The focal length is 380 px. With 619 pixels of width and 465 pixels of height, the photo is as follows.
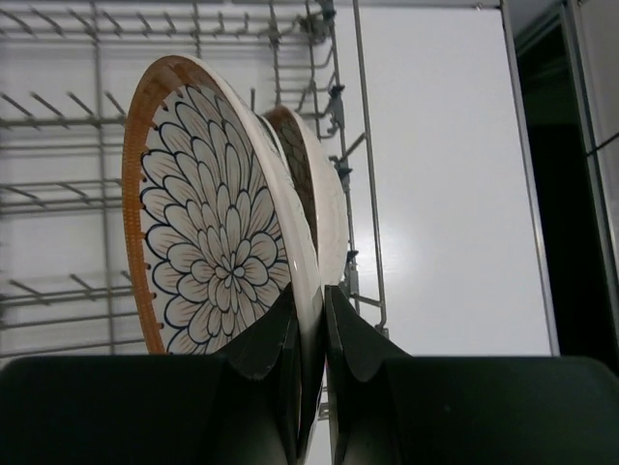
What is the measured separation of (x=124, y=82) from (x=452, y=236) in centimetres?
44.4

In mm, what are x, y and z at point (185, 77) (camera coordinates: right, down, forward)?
(-60, -74, 174)

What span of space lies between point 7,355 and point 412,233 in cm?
47.4

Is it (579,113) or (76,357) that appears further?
(579,113)

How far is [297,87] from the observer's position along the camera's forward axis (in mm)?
466

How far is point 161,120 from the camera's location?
0.683 ft

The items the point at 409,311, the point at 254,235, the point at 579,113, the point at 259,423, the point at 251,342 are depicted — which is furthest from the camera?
the point at 579,113

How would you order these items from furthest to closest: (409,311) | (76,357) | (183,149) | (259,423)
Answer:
(409,311)
(183,149)
(259,423)
(76,357)

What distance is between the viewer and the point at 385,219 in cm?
49.1

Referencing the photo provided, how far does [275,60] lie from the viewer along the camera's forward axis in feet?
1.51

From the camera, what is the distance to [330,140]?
0.47 m

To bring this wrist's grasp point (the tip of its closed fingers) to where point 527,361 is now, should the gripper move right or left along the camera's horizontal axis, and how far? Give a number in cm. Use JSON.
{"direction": "right", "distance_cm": 2.1}

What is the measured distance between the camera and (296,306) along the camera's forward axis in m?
0.11

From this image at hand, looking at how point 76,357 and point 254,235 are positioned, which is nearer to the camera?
point 76,357

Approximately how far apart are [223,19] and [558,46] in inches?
23.75

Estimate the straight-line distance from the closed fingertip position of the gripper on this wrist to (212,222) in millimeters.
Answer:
91

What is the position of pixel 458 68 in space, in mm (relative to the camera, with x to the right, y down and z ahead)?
(200, -237, 530)

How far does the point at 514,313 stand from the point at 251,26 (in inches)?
19.80

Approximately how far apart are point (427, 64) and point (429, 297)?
318 mm

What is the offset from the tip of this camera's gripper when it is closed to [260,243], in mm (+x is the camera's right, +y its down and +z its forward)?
(-24, -18, 32)

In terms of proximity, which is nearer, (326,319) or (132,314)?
(326,319)

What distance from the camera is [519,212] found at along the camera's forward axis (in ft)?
1.74

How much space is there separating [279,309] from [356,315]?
0.02 meters

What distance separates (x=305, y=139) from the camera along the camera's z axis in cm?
22.5

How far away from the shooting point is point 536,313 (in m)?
0.52

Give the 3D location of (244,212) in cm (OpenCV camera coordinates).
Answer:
(-3.5, -1.2, 18.7)

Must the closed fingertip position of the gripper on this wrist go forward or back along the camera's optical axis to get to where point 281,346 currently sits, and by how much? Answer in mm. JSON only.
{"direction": "back", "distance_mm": 64}
